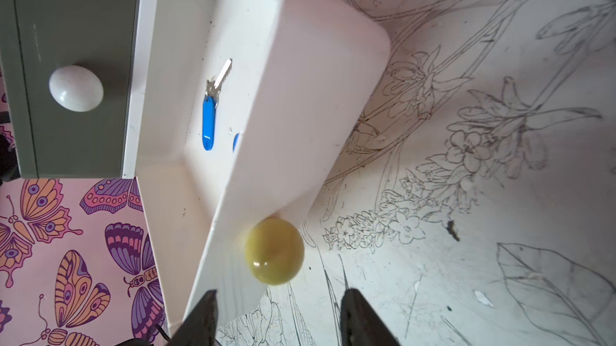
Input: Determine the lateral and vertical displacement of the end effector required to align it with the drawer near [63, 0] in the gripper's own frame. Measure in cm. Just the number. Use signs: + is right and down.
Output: (-13.3, -10.6)
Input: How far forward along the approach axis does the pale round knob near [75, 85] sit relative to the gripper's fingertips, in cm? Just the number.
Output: 10.2
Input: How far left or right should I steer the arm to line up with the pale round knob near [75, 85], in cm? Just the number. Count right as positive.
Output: -13.7
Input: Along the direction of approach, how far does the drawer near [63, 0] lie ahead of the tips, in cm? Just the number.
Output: 11.0
